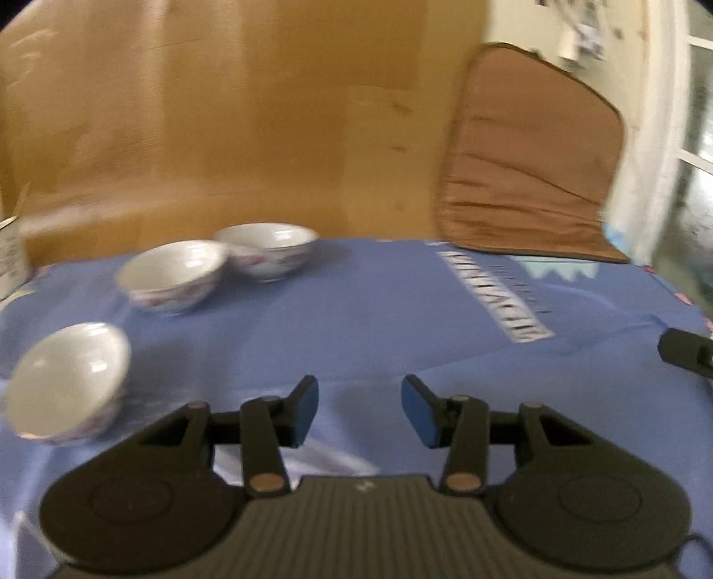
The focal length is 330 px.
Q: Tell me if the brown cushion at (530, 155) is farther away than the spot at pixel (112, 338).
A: yes
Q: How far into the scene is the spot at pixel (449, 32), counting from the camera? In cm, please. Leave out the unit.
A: 31.0
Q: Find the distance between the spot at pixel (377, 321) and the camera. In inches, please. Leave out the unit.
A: 10.0
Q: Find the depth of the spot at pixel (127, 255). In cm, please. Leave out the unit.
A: 32.0
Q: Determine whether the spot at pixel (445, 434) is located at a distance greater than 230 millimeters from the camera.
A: no
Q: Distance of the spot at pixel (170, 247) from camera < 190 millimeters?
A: no
